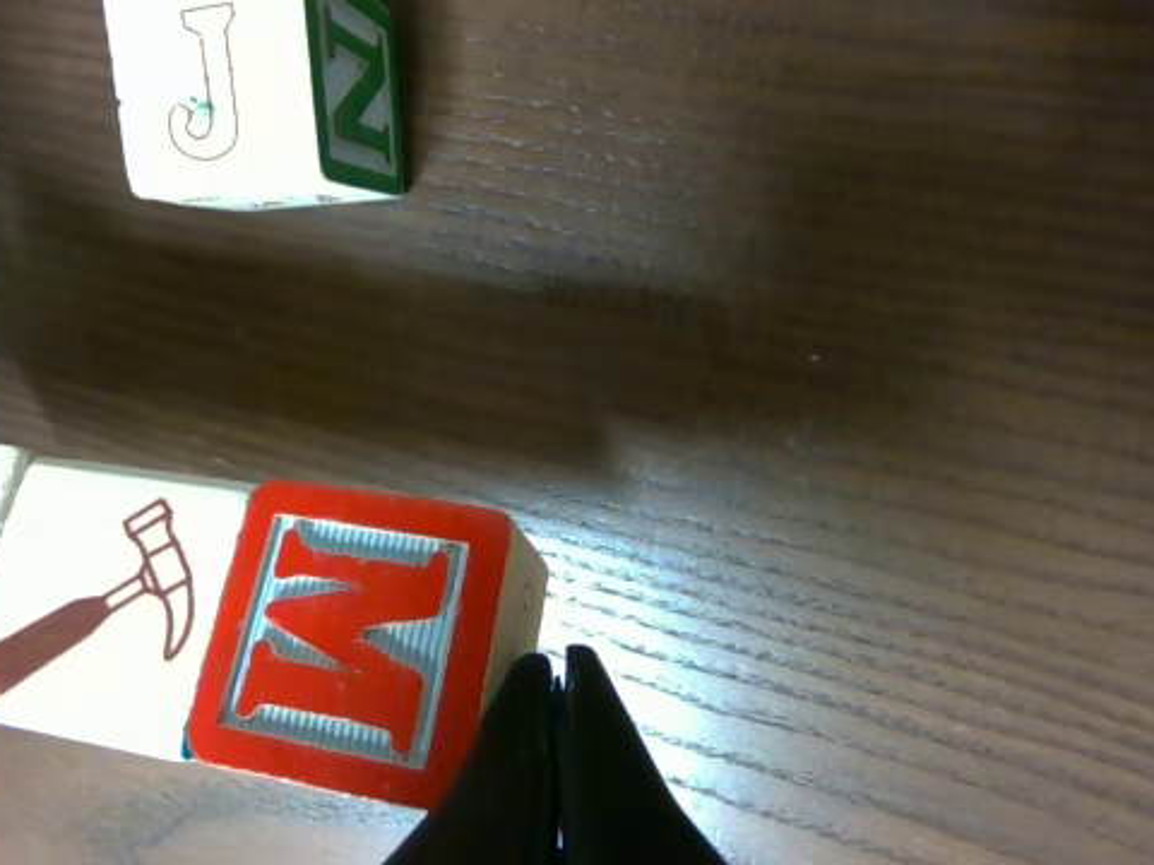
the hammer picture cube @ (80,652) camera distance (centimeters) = 8.4
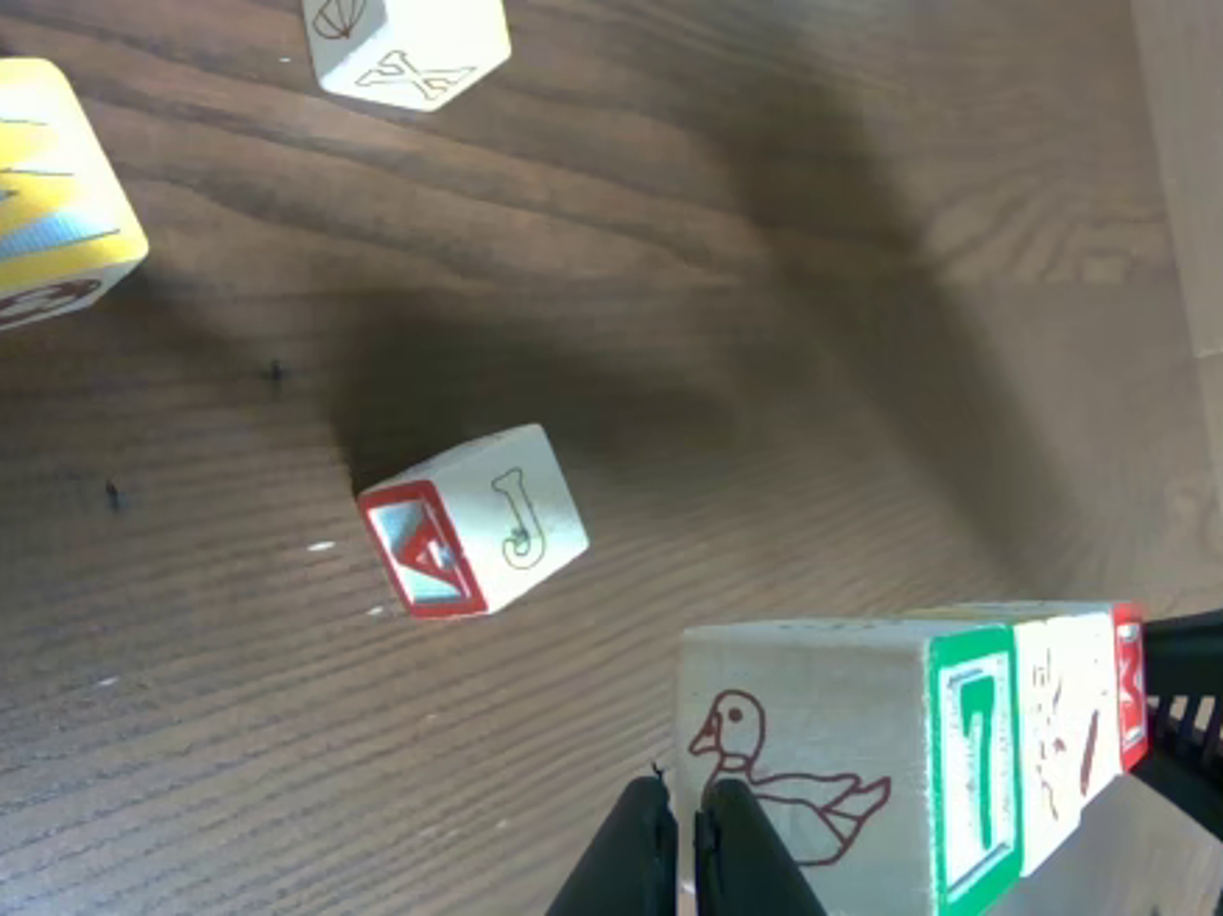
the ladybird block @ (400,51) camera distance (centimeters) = 18.7
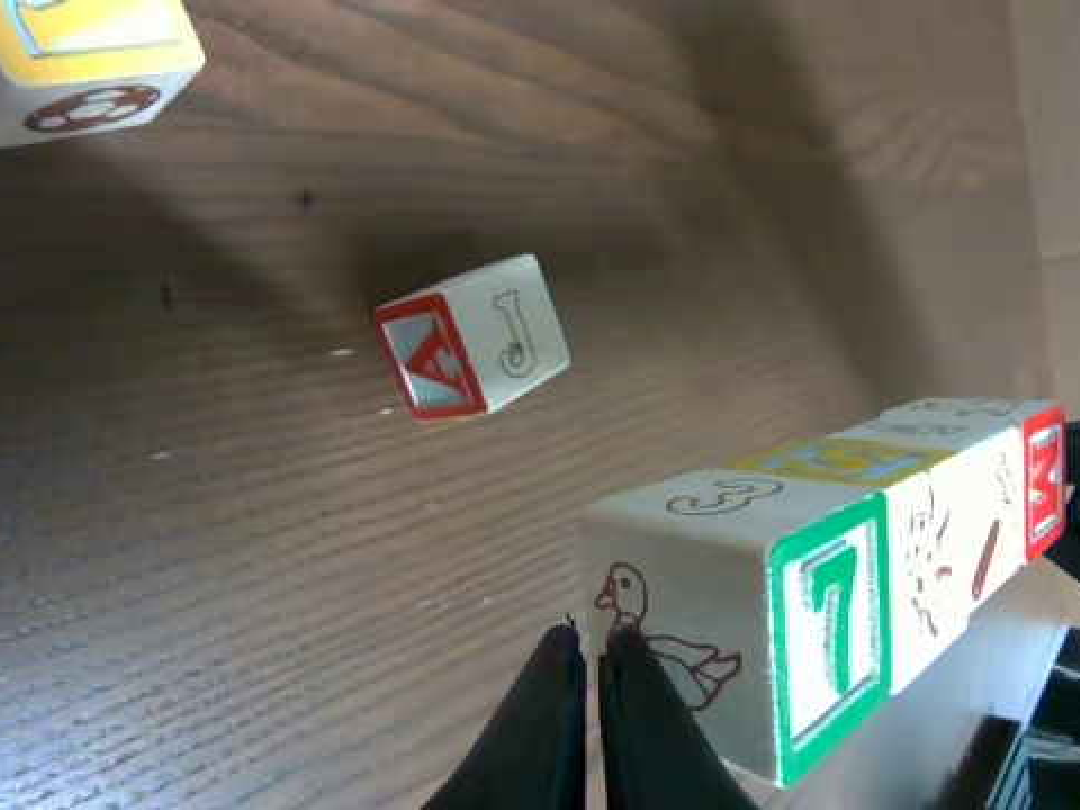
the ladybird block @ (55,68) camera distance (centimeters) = 10.6
